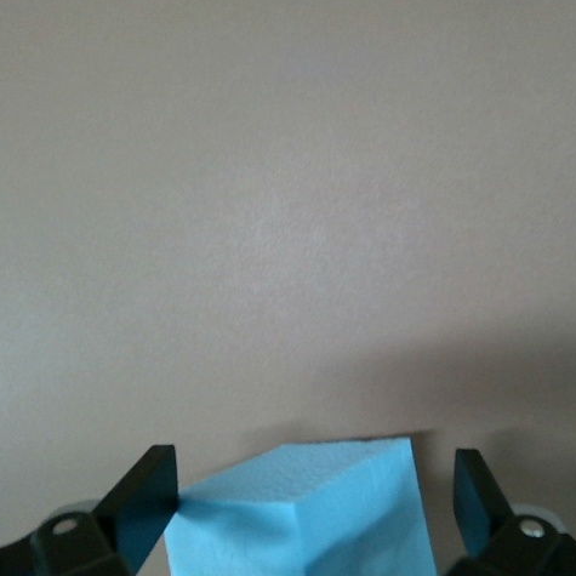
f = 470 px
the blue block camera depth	12.5 centimeters
